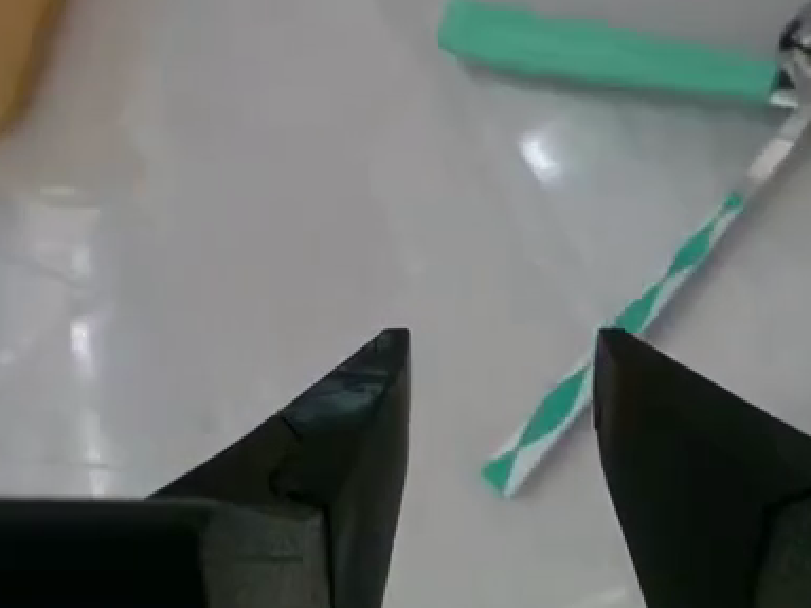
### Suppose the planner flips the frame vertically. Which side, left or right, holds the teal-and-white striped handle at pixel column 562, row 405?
right

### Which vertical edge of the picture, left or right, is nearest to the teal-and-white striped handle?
right

